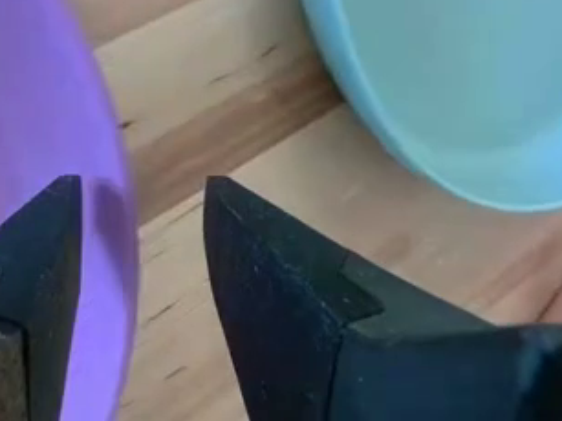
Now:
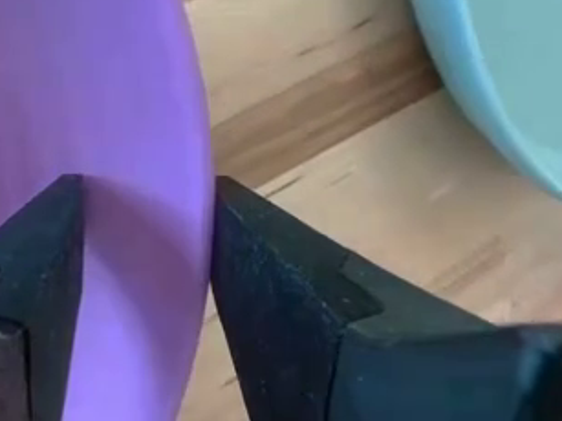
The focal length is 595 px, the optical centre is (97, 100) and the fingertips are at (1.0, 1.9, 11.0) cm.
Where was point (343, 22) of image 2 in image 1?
[251, 51]
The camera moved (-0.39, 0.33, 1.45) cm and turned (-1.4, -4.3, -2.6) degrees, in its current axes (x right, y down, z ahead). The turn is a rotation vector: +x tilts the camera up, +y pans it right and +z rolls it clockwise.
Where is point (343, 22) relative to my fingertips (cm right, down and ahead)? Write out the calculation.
Same point in image 1: (251, 51)
Lens distortion: small
Corrected for the turn = (251, 51) rotated by (1.4, 4.3, 2.6) degrees = (303, 43)
Shift in x = 303 − 343 = -40 px
Pixels from centre = 303 − 97 = 206 px
Depth = (focal length × move right − pixels from centre × move ahead) ÷ shift = (595 × (-0.39) − 206 × 1.45) ÷ (-40) = (-232.05 − 298.7) ÷ (-40) = -530.75 ÷ (-40) = 13.3 cm
Right of the camera = (x − centre x) × depth ÷ focal length = (343 − 97) × 13.3 ÷ 595 = 5.5 cm
Down from the camera = (y − centre y) × depth ÷ focal length = (22 − 100) × 13.3 ÷ 595 = -1.7 cm
From the fingertips = (right, down, depth) − fingertips = (5.5, -1.7, 13.3) − (1.0, 1.9, 11.0) = (4.5, -3.6, 2.3) cm
Between the fingers? no
